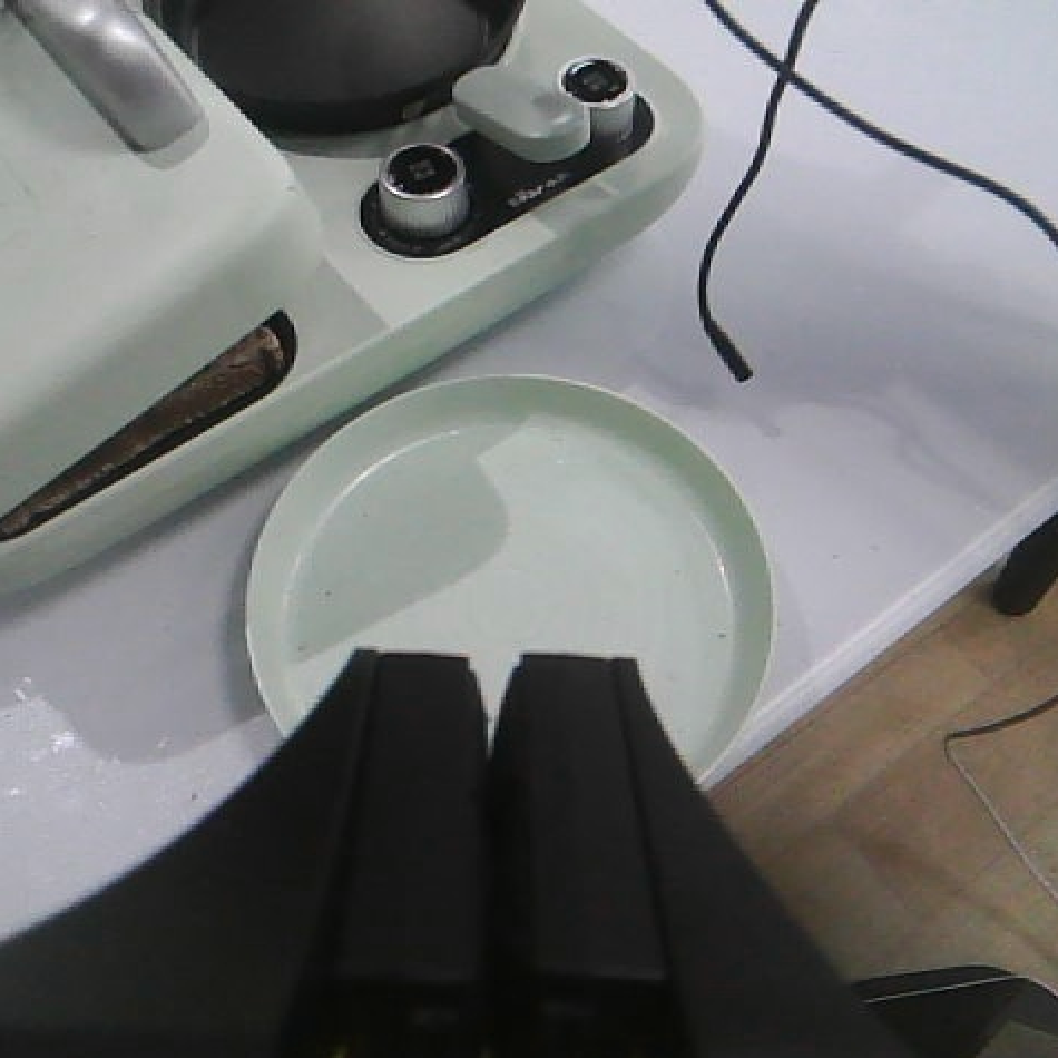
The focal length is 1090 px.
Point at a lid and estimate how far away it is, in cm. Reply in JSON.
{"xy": [5, 268], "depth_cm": 33.2}
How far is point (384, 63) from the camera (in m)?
0.472
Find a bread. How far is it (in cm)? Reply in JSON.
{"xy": [139, 442], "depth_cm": 36.0}
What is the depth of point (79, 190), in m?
0.338
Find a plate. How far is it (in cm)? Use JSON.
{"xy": [511, 560], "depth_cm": 40.3}
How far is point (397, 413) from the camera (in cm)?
42.1
